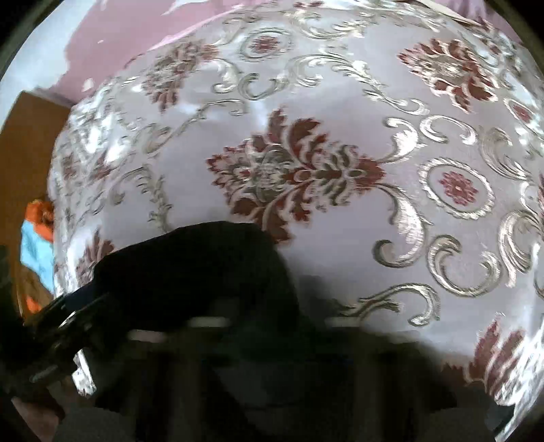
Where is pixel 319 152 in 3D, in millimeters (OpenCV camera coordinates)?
(47, -81, 204)

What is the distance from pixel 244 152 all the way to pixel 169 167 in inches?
4.06

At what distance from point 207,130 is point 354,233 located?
0.726ft

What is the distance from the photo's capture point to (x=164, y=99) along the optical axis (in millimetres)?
288

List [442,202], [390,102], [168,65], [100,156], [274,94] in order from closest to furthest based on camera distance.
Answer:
[442,202]
[390,102]
[274,94]
[168,65]
[100,156]

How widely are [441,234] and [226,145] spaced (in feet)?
0.804

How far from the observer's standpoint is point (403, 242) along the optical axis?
142 mm

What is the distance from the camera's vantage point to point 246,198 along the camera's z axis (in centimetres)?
21.9

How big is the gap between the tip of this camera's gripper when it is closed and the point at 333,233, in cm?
8.0

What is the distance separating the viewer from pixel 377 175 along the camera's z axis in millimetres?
175

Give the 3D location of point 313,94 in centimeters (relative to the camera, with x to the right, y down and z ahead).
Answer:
(4.9, -16.4, 21.3)

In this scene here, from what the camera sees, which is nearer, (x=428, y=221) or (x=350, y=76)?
(x=428, y=221)

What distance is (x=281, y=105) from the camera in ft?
0.739

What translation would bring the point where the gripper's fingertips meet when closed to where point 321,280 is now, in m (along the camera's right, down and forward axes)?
(0.039, 0.007, 0.042)

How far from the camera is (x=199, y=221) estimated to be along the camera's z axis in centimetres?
21.5

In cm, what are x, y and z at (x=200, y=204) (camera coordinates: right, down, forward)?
(-8.1, -2.8, 22.0)

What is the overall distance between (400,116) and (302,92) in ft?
0.396

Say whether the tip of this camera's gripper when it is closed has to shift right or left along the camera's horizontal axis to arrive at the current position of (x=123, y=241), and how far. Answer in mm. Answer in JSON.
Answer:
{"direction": "left", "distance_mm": 196}

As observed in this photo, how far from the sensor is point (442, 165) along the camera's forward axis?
0.145m

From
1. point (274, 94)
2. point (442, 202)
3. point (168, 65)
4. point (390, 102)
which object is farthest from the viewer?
point (168, 65)

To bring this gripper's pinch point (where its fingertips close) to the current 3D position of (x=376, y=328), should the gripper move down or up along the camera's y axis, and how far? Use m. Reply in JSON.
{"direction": "down", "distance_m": 0.039}

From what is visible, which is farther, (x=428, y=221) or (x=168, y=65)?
(x=168, y=65)

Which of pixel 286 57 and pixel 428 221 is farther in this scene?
pixel 286 57

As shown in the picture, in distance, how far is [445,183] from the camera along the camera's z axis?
139 mm

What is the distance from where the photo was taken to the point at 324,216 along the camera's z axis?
0.624 feet

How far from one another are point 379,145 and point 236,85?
204mm

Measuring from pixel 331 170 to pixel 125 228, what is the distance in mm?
261
